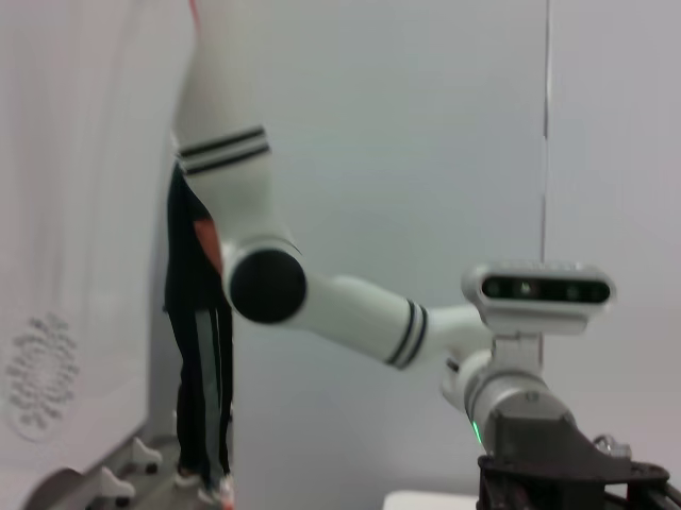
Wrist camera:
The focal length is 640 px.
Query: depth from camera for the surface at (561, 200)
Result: Maybe 82.1cm.
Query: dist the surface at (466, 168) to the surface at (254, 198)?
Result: Close to 37.5cm.
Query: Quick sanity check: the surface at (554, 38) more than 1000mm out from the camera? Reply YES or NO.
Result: NO
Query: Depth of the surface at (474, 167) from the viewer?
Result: 82.3cm from the camera.
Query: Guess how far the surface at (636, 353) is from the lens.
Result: The surface at (636, 353) sits about 82.8cm away.
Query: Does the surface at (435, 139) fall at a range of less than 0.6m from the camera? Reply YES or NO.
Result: NO
